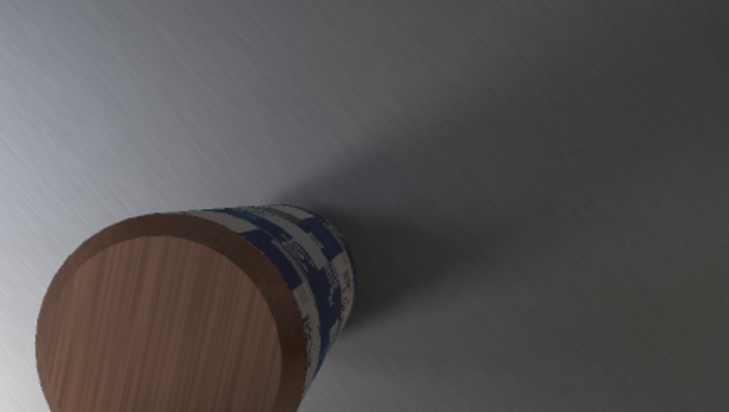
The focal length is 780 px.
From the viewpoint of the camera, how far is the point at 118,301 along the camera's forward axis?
141 mm

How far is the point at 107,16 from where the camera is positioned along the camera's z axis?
0.908 ft

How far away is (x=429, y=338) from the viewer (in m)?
0.271

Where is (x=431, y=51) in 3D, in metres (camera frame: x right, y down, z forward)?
(0.022, -0.052, 0.270)

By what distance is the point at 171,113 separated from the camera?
0.905ft

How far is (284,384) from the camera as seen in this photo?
0.459 ft

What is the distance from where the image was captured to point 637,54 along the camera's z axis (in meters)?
0.266

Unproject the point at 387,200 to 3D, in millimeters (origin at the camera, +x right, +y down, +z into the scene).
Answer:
(7, -2, 272)

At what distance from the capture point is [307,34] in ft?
0.894

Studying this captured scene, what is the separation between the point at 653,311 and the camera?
267 millimetres
